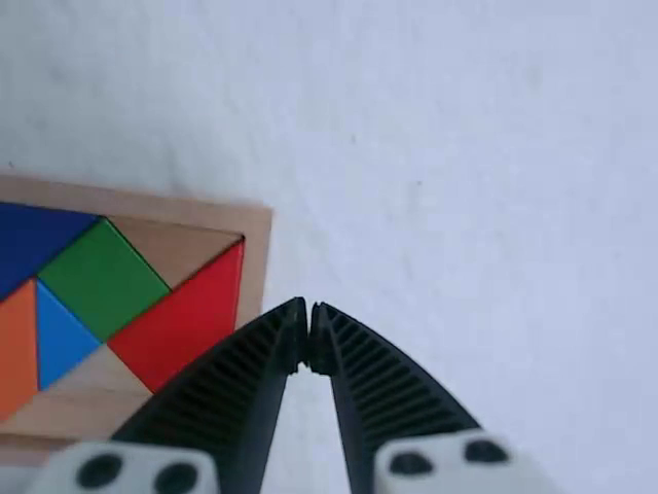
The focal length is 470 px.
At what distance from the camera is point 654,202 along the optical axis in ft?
0.614

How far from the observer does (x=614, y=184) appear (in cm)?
18.4

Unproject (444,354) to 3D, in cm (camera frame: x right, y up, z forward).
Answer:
(5.2, -4.9, 20.2)

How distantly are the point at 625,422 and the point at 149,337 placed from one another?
21.7 cm

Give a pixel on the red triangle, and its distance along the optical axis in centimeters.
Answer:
[190,319], 19.1 centimeters

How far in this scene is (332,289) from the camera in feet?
0.631

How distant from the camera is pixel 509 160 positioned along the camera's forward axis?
17.9 cm

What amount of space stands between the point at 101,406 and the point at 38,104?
0.126 m

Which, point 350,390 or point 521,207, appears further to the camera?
point 521,207

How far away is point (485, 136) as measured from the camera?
6.93 inches

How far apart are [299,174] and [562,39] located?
0.106 m

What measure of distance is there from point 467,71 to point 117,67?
0.412 feet

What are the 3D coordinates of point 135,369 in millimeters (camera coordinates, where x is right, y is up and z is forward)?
(-79, -55, 197)

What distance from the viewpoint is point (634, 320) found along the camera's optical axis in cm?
20.1

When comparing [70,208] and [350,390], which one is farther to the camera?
[70,208]

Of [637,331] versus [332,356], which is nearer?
[332,356]

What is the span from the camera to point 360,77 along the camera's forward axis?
0.557ft

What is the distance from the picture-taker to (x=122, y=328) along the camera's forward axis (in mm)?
192
